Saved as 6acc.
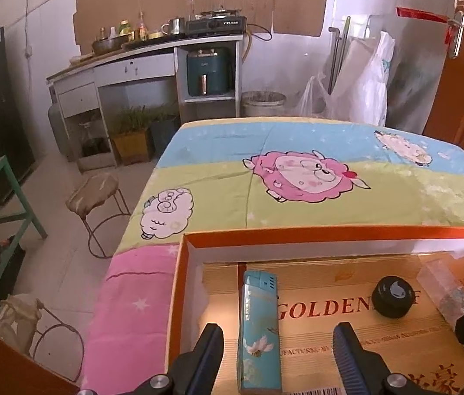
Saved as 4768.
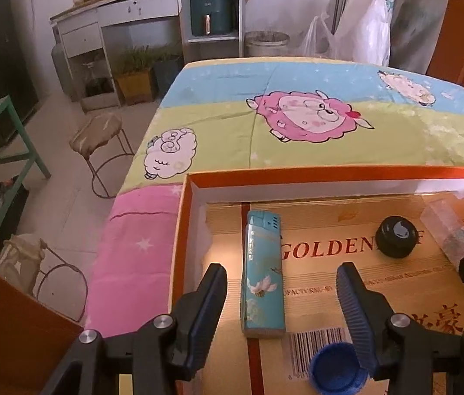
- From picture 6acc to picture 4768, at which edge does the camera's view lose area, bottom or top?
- Top
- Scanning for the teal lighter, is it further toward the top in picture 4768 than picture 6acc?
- Yes
